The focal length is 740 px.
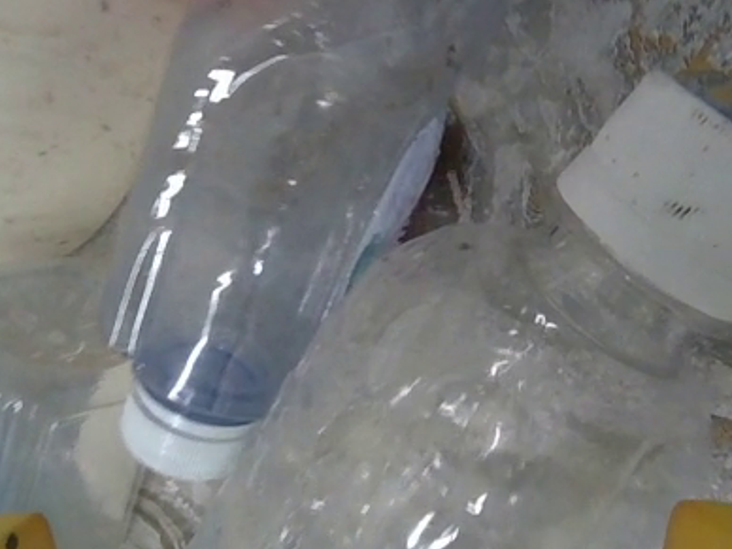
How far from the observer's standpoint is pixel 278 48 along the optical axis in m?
0.13

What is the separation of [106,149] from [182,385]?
9.1 centimetres

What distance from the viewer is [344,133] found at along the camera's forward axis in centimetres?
13.1

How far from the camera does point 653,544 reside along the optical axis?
5.38 inches

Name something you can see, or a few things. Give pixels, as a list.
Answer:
- clear bottle (502,359)

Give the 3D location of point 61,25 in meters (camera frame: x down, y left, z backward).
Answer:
(-0.062, 0.076, -0.180)

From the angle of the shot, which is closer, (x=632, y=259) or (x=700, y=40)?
(x=632, y=259)

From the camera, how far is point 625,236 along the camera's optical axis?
0.09 metres

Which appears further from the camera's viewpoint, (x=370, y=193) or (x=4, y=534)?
(x=370, y=193)

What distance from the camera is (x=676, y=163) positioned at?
0.09m

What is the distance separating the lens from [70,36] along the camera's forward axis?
0.18 m

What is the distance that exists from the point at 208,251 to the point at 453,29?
6.1cm

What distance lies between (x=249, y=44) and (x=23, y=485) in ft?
0.44

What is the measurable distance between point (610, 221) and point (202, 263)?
0.262 ft

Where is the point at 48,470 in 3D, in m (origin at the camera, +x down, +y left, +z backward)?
(0.052, 0.084, -0.192)

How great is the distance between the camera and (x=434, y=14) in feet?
0.41

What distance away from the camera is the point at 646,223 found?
0.09 m
